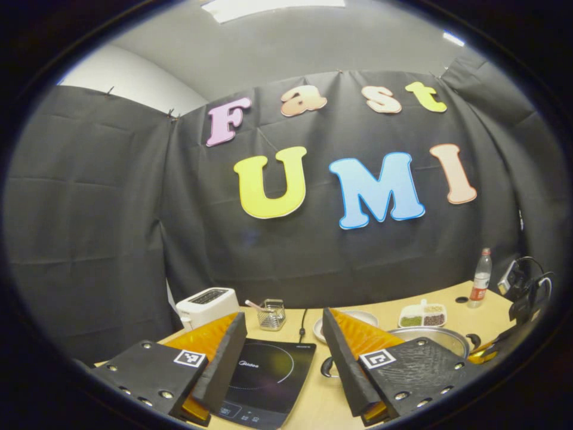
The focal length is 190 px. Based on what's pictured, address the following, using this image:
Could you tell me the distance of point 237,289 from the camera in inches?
31.59

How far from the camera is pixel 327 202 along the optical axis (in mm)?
739

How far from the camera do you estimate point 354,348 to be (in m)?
0.079

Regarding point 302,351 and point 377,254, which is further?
point 377,254

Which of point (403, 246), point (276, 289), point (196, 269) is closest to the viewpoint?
point (403, 246)

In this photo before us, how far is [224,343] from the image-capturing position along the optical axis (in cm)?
8.7

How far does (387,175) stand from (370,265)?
0.413 meters

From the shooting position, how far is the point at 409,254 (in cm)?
62.5

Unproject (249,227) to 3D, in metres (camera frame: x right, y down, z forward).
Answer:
(-0.157, 0.059, 0.806)

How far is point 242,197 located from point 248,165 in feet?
0.555

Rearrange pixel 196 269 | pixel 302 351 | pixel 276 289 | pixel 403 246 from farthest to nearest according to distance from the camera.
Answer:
pixel 196 269 → pixel 276 289 → pixel 403 246 → pixel 302 351

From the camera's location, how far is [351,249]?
69.6 cm

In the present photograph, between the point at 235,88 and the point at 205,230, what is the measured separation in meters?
2.229

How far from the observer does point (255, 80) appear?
1.795 meters

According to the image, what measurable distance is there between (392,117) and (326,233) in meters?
0.693

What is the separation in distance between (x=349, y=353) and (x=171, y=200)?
1109 millimetres

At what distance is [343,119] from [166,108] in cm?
172.8

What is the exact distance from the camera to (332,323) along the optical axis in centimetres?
11.4

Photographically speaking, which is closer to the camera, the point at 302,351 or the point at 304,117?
the point at 302,351

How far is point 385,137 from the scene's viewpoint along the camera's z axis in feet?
2.280

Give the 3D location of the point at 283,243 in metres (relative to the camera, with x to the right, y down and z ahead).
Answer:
(-0.011, 0.134, 0.768)

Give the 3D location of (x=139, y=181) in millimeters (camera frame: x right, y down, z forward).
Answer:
(-829, -219, 835)

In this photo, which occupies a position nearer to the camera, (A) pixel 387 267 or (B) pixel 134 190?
(A) pixel 387 267
